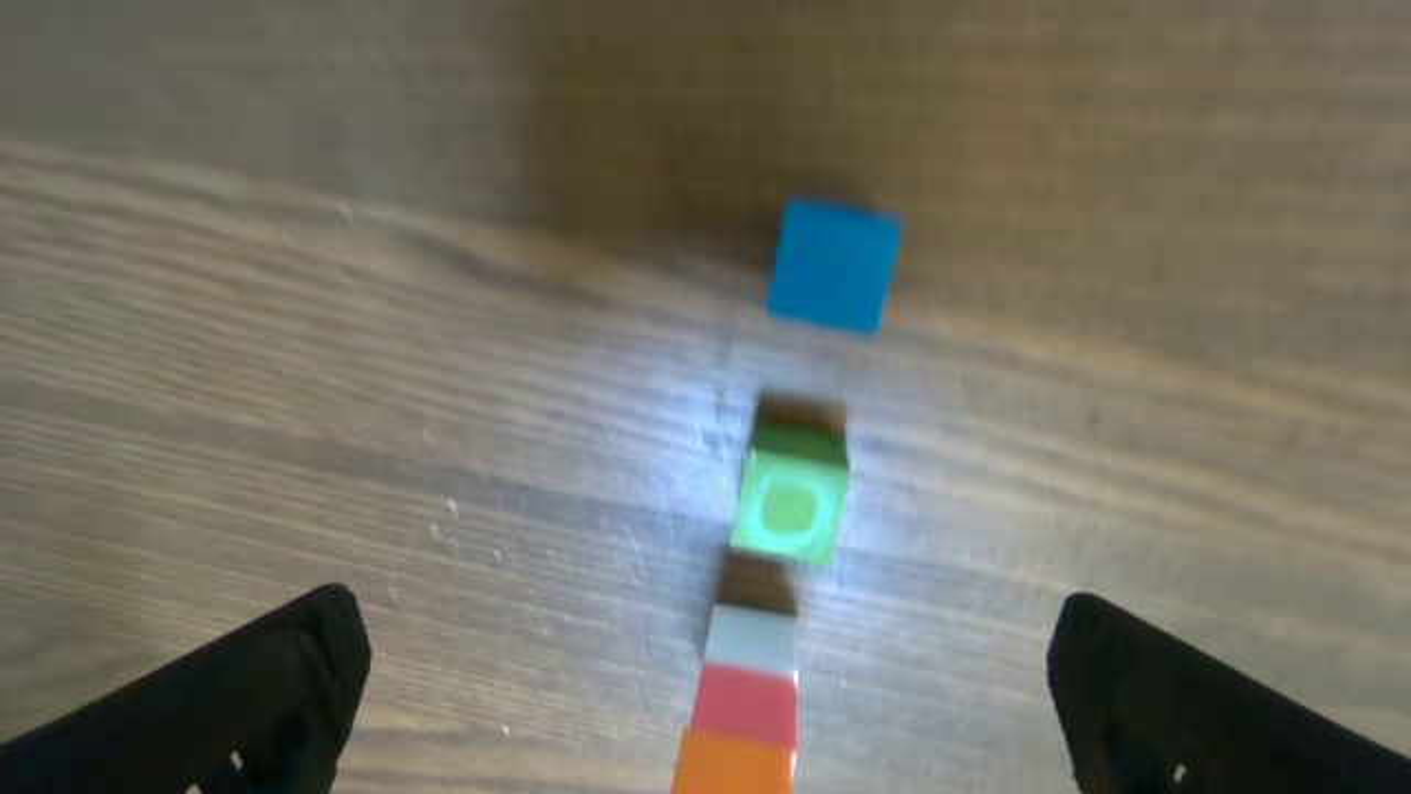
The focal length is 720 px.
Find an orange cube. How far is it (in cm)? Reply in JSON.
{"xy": [717, 753], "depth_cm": 16.1}
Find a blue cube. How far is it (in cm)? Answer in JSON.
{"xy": [841, 241], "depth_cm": 16.1}
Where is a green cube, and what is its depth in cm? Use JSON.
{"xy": [796, 464], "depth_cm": 17.6}
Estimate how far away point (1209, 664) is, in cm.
7.6
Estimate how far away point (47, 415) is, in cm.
22.7
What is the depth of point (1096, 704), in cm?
8.6
